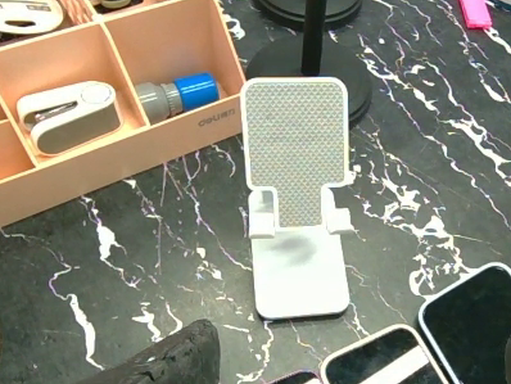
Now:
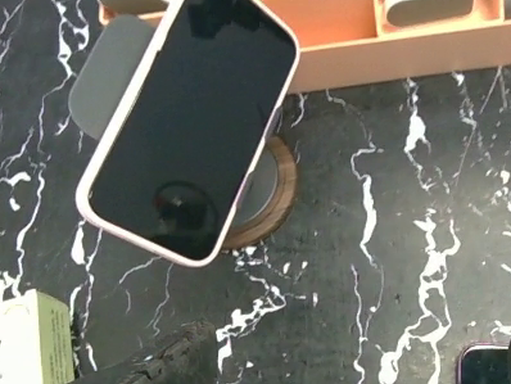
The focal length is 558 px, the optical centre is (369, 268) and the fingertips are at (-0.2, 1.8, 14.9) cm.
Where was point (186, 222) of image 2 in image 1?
out of view
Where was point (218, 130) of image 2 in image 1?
out of view
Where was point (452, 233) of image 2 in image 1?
[171, 315]
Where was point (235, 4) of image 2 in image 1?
out of view
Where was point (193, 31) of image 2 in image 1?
out of view
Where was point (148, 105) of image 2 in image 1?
out of view
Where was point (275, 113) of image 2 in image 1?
out of view
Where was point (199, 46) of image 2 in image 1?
out of view
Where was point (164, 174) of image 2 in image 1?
out of view
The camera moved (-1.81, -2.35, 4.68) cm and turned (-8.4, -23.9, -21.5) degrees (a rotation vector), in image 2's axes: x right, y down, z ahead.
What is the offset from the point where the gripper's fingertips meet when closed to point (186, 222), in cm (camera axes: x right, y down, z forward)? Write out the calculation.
In image 1: out of view, so can't triangulate
Depth ≈ 28.8 cm
Right of the camera = (x - centre x) × depth / focal length = (186 - 369) × 28.8 / 558 = -9.4 cm
Down from the camera = (y - centre y) × depth / focal length = (222 - 268) × 28.8 / 558 = -2.4 cm
From the fingertips = (right, down, depth) - fingertips = (-9.4, -2.4, 28.8) - (-0.2, 1.8, 14.9) = (-9.2, -4.2, 13.9) cm
Between the fingers? no
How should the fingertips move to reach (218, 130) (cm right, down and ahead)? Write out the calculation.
In image 1: out of view, so can't triangulate
Depth ≈ 29.6 cm
Right of the camera = (x - centre x) × depth / focal length = (218 - 369) × 29.6 / 558 = -8.0 cm
Down from the camera = (y - centre y) × depth / focal length = (130 - 268) × 29.6 / 558 = -7.3 cm
From the fingertips = (right, down, depth) - fingertips = (-8.0, -7.3, 29.6) - (-0.2, 1.8, 14.9) = (-7.8, -9.1, 14.7) cm
Between the fingers? no
